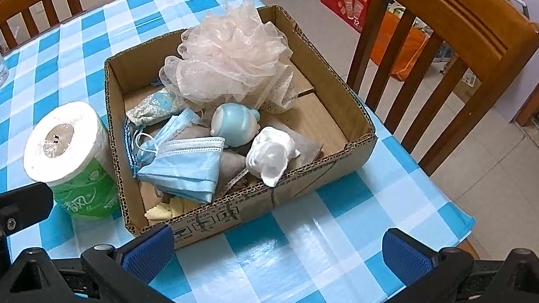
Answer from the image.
Is the pale blue round toy wider than a width of 3 inches?
A) Yes B) No
B)
To place the pale blue round toy at the pink bath pouf, would a person move it down or up in the picture?
A) down B) up
B)
Pick the blue face mask as your reference: is the knotted white cloth at 270,155 to the left or to the right in the frame?
A) left B) right
B)
I need the cardboard box at 335,116 at the blue face mask. Do I move it left or right in the picture?
A) right B) left
B)
